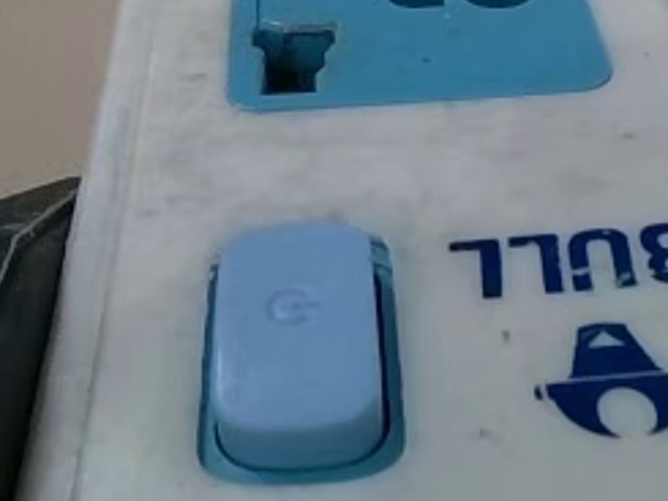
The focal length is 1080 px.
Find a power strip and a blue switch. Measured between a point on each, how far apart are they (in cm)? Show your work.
Power strip: at (437, 186), depth ≈ 7.9 cm
Blue switch: at (290, 377), depth ≈ 6.5 cm
Offset across the image ≈ 1.5 cm
Depth offset = 7.9 − 6.5 = 1.4 cm
Distance = √(offset across the image² + depth offset²) = √(1.5² + 1.4²) = 2.1 cm
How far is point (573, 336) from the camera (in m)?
0.07
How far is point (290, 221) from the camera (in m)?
0.08
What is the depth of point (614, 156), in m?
0.08
